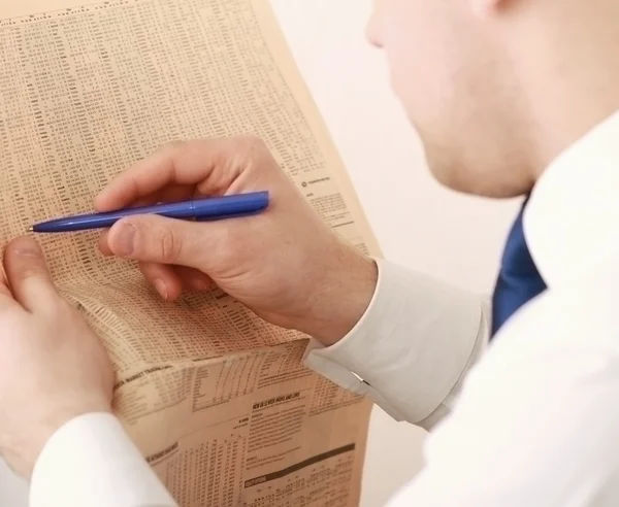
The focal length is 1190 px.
1. How far into the scene is the blue pen, counting from the camera?
A) 117.9 cm B) 67.2 cm C) 206.8 cm
B
2. The spot at pixel 254,24: how much farther than the spot at pixel 500,387?
A) 25.3 cm B) 53.3 cm
A
3. Let me know the depth of the spot at pixel 75,149.
A) 138.2 cm B) 98.3 cm C) 70.0 cm
C
4. What's the distance from my viewpoint to the spot at pixel 263,320?
A) 72.9 cm B) 143.6 cm C) 283.2 cm
A
